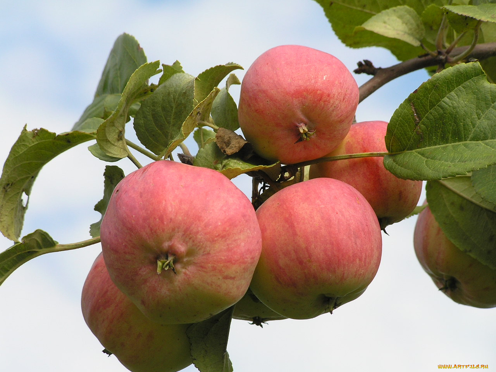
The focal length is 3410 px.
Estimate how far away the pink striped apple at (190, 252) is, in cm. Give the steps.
Endpoints: (180, 162), (180, 324)
Actual span ≈ 7.7 cm
Apparent span = 324 − 162 = 162 px
Depth = focal length × actual span ÷ apparent span = 3410 × 7.7 ÷ 162 = 162.1 cm
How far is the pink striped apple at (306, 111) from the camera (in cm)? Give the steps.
Endpoints: (238, 104), (358, 104)
Actual span ≈ 5.8 cm
Apparent span = 358 − 238 = 120 px
Depth = focal length × actual span ÷ apparent span = 3410 × 5.8 ÷ 120 = 164.8 cm
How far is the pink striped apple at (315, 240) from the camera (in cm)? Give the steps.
Endpoints: (313, 179), (313, 317)
Actual span ≈ 6.7 cm
Apparent span = 317 − 179 = 138 px
Depth = focal length × actual span ÷ apparent span = 3410 × 6.7 ÷ 138 = 165.6 cm
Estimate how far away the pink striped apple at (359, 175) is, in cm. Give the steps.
Endpoints: (341, 143), (411, 213)
Actual span ≈ 4.9 cm
Apparent span = √((411 − 341)² + (213 − 143)²) = 99 px
Depth = focal length × actual span ÷ apparent span = 3410 × 4.9 ÷ 99 = 168.8 cm
